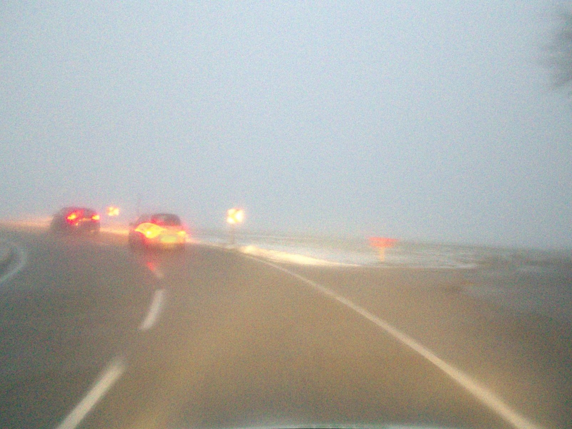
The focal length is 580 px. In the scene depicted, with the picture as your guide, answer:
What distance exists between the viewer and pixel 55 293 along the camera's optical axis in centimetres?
1189

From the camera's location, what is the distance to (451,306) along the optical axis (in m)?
9.73

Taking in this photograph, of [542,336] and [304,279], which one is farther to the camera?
[304,279]

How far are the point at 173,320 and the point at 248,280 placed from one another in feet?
16.3

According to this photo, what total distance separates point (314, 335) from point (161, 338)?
1985 mm

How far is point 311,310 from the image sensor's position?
9.57m

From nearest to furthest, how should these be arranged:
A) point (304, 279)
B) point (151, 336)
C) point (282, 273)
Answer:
point (151, 336) → point (304, 279) → point (282, 273)

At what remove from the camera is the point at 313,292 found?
1140cm

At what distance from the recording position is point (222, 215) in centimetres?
2508

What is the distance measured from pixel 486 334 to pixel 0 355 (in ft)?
19.6

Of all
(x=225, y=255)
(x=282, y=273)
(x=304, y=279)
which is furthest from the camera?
(x=225, y=255)

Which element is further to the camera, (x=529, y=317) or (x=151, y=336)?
(x=529, y=317)

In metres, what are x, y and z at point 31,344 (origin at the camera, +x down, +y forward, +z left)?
(1.54, 7.31, 3.15)

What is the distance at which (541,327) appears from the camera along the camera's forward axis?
8006mm

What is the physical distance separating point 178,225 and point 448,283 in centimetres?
1164

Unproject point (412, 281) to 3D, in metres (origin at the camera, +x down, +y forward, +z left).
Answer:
(1.53, 13.54, -2.99)

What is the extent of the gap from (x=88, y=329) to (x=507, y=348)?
18.1 ft

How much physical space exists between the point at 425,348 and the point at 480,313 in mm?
2693

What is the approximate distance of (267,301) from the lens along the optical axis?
10462 mm

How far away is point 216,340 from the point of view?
7.41 meters

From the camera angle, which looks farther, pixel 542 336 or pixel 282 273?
pixel 282 273

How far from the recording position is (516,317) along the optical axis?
8859 millimetres

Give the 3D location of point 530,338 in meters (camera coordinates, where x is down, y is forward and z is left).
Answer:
(1.53, 7.33, -3.16)
